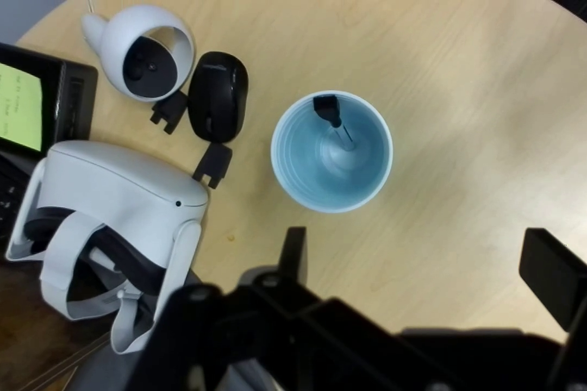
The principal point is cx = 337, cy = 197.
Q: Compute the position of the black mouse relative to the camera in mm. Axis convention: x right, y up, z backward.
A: [-125, 108, -414]
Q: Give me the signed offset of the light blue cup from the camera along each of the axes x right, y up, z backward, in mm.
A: [-7, 20, -419]
